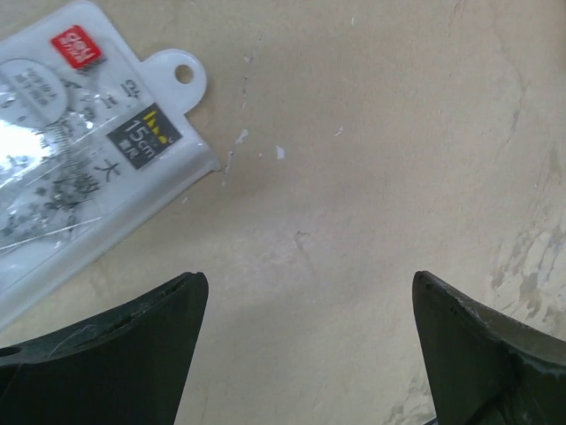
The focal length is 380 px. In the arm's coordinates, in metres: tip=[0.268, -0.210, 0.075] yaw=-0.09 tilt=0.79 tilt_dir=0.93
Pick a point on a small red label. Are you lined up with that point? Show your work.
Small red label: pixel (72, 43)
Spot straight below the gripper: (255, 243)
Offset right in the image ≈ -0.074 m
Offset up in the image ≈ 0.091 m
Image right, in the arm's axes = (cos(yaw), sin(yaw)) = (cos(-0.09), sin(-0.09)) = (0.996, -0.090)
Image up, in the arm's axes = (-sin(yaw), cos(yaw)) = (0.090, 0.996)
Move = offset right × image right + offset up × image up = -0.074 × (0.996, -0.090) + 0.091 × (0.090, 0.996) = (-0.066, 0.097) m
Target = tip + move = (0.268, -0.210) + (-0.066, 0.097) = (0.202, -0.113) m
Distance to move = √((-0.066)² + 0.097²) = 0.117 m
Lined up (within 0.02 m)? 0.117 ≥ 0.02, so no
